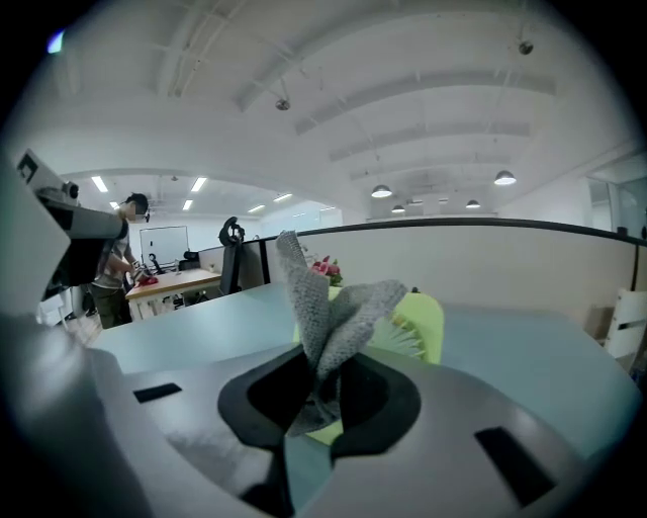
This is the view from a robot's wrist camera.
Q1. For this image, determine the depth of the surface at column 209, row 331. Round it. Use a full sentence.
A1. From where the picture was taken, the surface at column 209, row 331 is about 33 cm away.

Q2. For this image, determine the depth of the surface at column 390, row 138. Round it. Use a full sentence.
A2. From where the picture was taken, the surface at column 390, row 138 is about 294 cm away.

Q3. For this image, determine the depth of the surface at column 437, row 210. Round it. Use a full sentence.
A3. From where the picture was taken, the surface at column 437, row 210 is about 469 cm away.

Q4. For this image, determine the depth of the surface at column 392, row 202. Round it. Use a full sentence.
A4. From where the picture was taken, the surface at column 392, row 202 is about 590 cm away.

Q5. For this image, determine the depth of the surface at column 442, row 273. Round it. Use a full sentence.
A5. From where the picture was taken, the surface at column 442, row 273 is about 38 cm away.

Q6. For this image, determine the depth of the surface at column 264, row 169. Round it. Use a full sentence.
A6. From where the picture was taken, the surface at column 264, row 169 is about 267 cm away.

